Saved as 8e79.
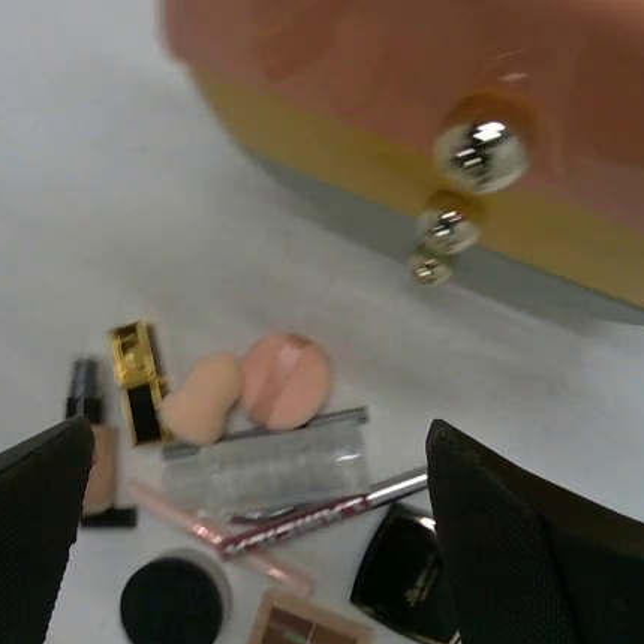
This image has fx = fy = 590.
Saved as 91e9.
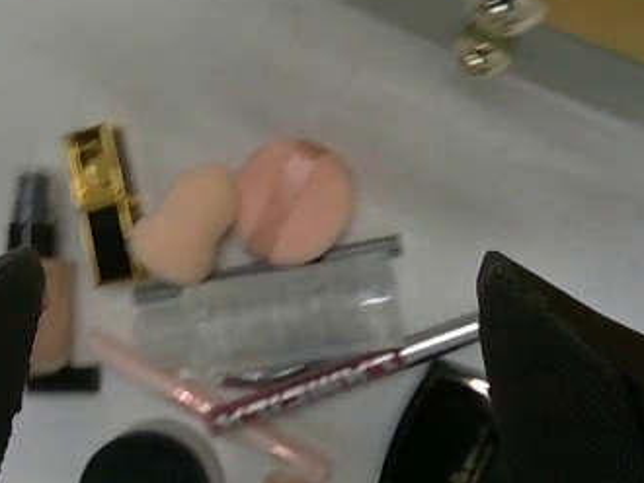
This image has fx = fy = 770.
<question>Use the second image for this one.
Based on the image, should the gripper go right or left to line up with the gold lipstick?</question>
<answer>Left.</answer>
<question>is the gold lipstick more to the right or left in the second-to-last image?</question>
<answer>Left.</answer>
